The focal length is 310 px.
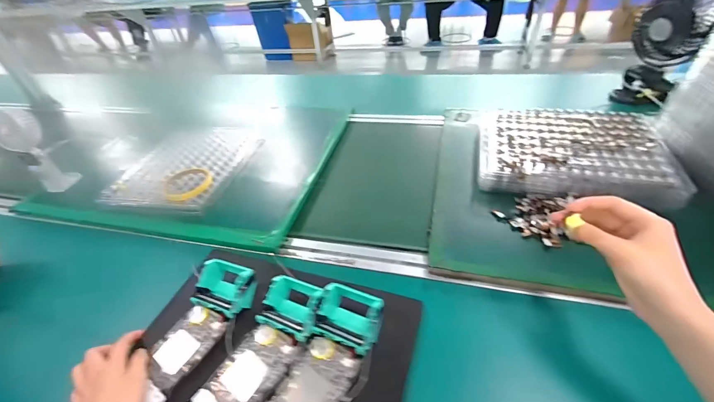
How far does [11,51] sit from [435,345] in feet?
5.428

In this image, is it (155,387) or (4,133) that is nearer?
(155,387)

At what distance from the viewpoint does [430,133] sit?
2.374ft

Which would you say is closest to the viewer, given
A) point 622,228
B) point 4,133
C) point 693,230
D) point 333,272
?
point 622,228

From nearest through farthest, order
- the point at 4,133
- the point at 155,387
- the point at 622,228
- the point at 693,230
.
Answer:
the point at 622,228, the point at 155,387, the point at 4,133, the point at 693,230

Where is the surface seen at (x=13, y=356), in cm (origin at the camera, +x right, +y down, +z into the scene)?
(-54.0, 24.4, 49.0)

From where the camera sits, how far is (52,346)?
0.544 meters

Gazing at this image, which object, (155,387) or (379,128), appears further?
(379,128)

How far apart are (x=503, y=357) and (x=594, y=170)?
12.95 inches

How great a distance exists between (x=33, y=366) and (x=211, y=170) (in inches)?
16.99

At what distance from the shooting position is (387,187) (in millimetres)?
694

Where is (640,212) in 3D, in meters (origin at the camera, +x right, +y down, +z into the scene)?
(0.258, 0.011, 0.284)

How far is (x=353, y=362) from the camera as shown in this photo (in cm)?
34.7

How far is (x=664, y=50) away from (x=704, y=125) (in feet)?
1.007

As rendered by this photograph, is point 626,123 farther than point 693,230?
No

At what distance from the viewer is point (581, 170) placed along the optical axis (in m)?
0.498

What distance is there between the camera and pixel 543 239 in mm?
455

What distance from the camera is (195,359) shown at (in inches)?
14.64

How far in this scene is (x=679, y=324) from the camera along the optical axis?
251mm

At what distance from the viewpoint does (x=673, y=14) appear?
695 mm

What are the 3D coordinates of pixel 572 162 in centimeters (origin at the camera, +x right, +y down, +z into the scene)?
(35.6, -6.3, 51.2)

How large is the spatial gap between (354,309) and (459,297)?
0.146 m

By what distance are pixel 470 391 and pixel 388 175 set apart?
1.418 ft
